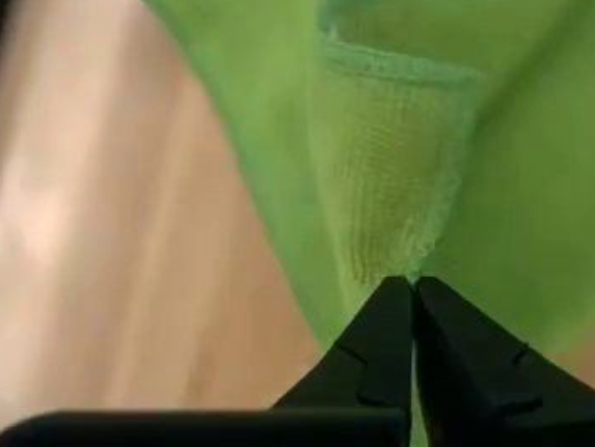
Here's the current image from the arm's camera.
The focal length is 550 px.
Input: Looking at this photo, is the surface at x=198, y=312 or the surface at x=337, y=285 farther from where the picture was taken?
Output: The surface at x=198, y=312.
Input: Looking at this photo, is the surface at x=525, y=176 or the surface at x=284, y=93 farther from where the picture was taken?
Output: The surface at x=284, y=93.
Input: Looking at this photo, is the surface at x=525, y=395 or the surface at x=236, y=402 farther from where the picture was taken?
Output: The surface at x=236, y=402.
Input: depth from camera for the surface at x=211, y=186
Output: 22.7 cm.
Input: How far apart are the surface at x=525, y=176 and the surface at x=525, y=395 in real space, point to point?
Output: 11.3 cm.
